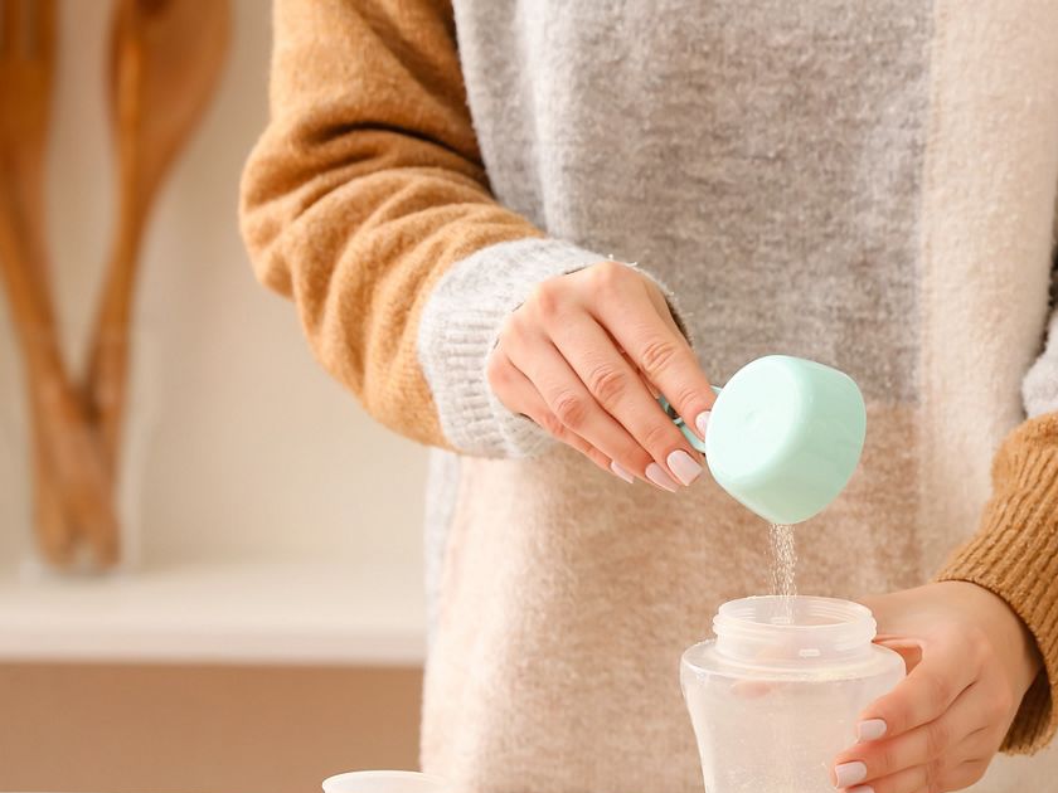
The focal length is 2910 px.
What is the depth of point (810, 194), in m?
1.400
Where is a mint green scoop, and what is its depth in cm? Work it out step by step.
Pixel: (784, 436)
Endpoints: (721, 486), (853, 380)
Size in the image = sqrt((853 - 721)^2 + (486 - 380)^2) = 169 px
True size ≈ 6.4 cm
Distance = focal length * true size / size in the image = 2910 * 6.4 / 169 = 110.2 cm
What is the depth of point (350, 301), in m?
1.354
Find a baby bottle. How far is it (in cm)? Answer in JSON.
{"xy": [782, 764], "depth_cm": 116.8}
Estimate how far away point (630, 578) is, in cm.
140.7
